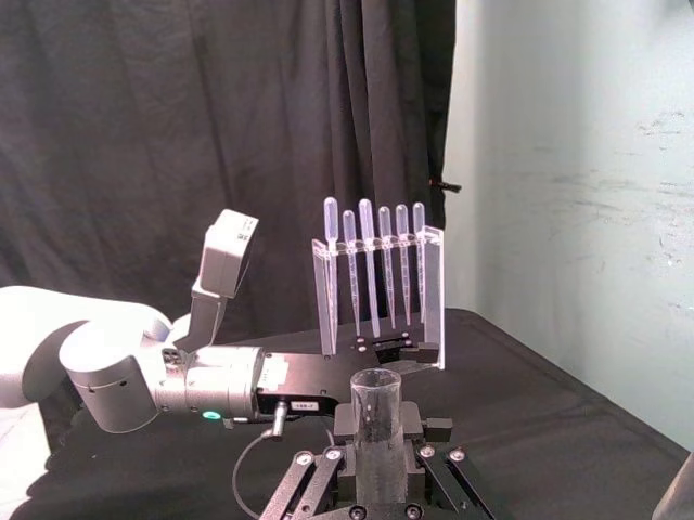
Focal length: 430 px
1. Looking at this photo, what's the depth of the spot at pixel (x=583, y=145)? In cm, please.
Approximately 81.3 cm
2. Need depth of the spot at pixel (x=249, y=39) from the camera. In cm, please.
Approximately 103.2 cm
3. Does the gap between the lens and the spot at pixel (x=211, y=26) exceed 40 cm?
Yes
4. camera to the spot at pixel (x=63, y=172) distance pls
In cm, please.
Approximately 102.6 cm
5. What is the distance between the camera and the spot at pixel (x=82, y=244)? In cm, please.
Approximately 106.8 cm
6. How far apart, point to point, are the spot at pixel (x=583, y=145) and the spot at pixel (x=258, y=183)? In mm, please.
Approximately 748 mm
